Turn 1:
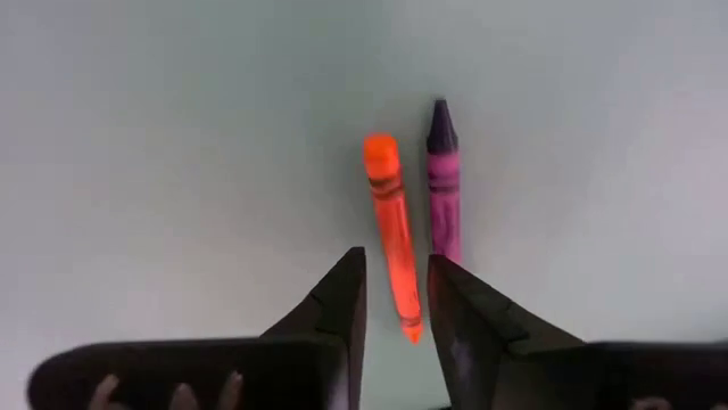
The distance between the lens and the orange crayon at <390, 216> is 10.9 centimeters.
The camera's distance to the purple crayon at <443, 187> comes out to 10.9 centimeters.
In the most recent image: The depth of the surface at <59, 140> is 8.9 centimeters.
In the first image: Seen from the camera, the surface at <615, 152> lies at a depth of 11.3 centimeters.
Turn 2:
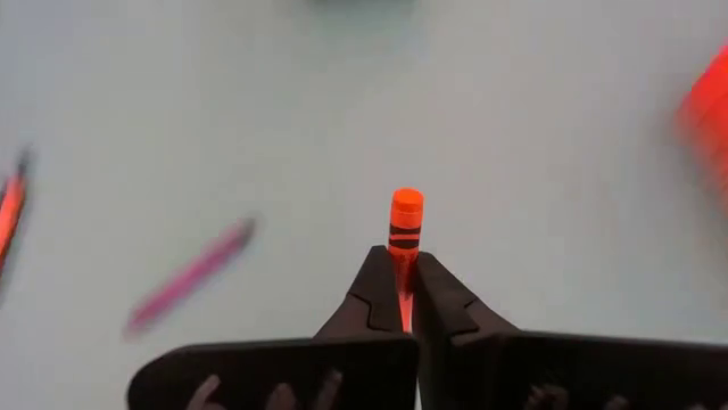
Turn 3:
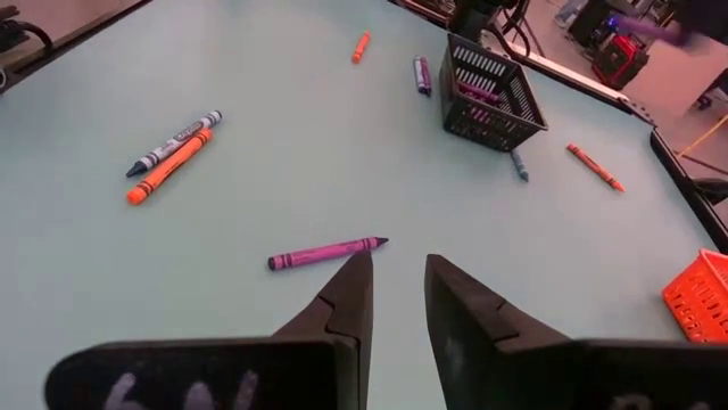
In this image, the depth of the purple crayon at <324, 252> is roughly 24.8 centimeters.
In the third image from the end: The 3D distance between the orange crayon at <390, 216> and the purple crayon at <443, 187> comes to 1.8 centimeters.
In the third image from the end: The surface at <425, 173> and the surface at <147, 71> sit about 7.6 centimeters from each other.
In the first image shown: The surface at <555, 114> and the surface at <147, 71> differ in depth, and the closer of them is the surface at <147, 71>.
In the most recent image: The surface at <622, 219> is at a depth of 42.9 centimeters.
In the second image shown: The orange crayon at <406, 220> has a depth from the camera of 9.3 centimeters.
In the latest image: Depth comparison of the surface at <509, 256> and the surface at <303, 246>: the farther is the surface at <509, 256>.
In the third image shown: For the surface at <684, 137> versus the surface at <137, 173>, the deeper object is the surface at <684, 137>.
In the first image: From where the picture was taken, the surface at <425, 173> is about 11.0 centimeters away.
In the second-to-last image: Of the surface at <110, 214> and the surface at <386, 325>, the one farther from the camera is the surface at <110, 214>.
